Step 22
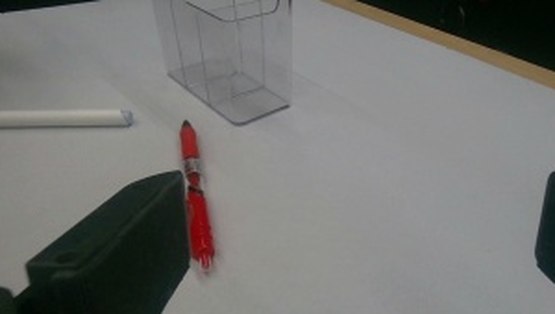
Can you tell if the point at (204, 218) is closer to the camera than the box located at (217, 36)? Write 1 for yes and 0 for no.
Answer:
1
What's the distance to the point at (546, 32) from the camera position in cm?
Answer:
169.3
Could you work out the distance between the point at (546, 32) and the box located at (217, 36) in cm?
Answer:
193.8
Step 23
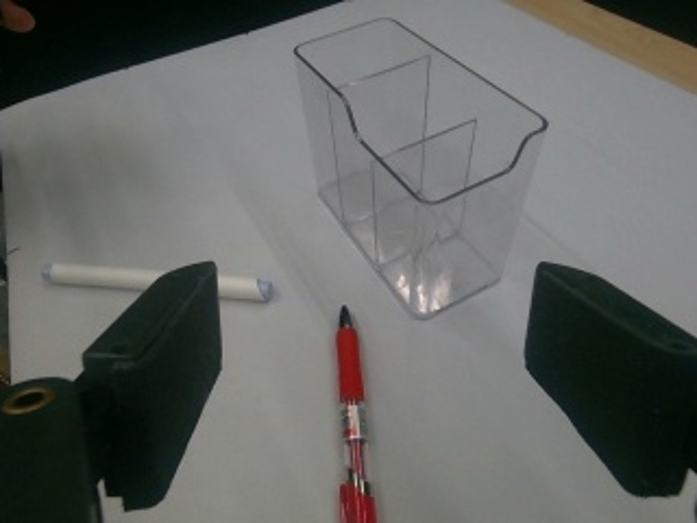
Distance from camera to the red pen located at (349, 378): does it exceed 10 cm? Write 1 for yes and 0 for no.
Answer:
1
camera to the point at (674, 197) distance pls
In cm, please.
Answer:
30.9
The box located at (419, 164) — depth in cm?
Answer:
23.5
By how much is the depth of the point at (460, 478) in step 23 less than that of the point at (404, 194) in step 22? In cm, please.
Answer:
5.9
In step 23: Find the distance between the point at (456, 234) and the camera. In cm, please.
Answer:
21.7
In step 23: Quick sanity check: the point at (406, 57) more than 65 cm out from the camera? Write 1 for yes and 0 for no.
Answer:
0
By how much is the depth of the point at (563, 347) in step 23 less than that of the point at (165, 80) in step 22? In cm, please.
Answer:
31.3
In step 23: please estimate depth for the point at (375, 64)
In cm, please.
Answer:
28.1
